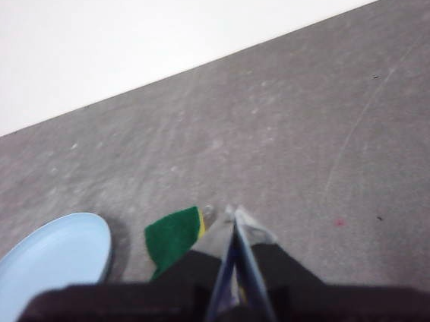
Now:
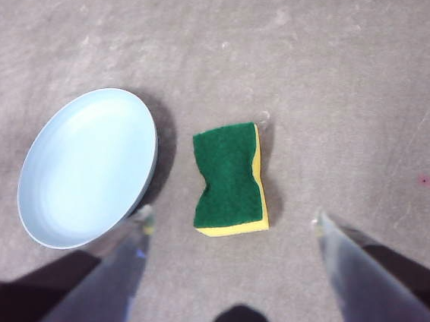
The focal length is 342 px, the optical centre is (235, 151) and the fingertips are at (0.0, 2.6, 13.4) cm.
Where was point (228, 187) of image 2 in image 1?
[175, 259]
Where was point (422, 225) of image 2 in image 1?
[346, 256]
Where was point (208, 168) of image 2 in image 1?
[158, 250]
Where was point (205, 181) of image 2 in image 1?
[156, 265]
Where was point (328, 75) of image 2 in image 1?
[255, 171]
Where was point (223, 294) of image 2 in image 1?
out of view
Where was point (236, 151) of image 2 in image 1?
[182, 230]
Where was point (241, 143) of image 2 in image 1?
[187, 222]
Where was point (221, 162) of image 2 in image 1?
[169, 241]
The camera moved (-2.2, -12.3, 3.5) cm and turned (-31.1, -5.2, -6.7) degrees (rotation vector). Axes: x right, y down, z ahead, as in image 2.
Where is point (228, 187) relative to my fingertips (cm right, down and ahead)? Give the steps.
Match in image 1: (175, 259)
Lens distortion: small
Corrected for the turn = (175, 259) rotated by (31.1, 5.2, 6.7) degrees = (207, 63)
Shift in y = 63 - 187 = -124 px
Pixels from centre = 63 - 151 = -88 px
Depth = (focal length × move down - pixels from centre × move ahead) / shift = (342 × (-12.3) - (-88) × 3.5) / (-124) = (-4206.6 - (-308)) / (-124) = -3898.6 / (-124) = 31.4 cm
Right of the camera = (x - centre x) × depth / focal length = (228 - 235) × 31.4 / 342 = -0.6 cm
Down from the camera = (y - centre y) × depth / focal length = (187 - 151) × 31.4 / 342 = 3.3 cm
From the fingertips = (right, down, depth) - fingertips = (-0.6, 3.3, 31.4) - (0.0, 2.6, 13.4) = (-0.6, 0.7, 18.0) cm
Between the fingers? no
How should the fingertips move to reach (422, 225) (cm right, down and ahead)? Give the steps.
Match in image 1: (346, 256)
Lens distortion: small
Corrected for the turn = (346, 256) rotated by (31.1, 5.2, 6.7) degrees = (377, 81)
Shift in y = 81 - 225 = -144 px
Pixels from centre = 81 - 151 = -70 px
Depth = (focal length × move down - pixels from centre × move ahead) / shift = (342 × (-12.3) - (-70) × 3.5) / (-144) = (-4206.6 - (-245)) / (-144) = -3961.6 / (-144) = 27.5 cm
Right of the camera = (x - centre x) × depth / focal length = (422 - 235) × 27.5 / 342 = 15.0 cm
Down from the camera = (y - centre y) × depth / focal length = (225 - 151) × 27.5 / 342 = 6.0 cm
From the fingertips = (right, down, depth) - fingertips = (15.0, 6.0, 27.5) - (0.0, 2.6, 13.4) = (15.0, 3.4, 14.1) cm
Between the fingers? no
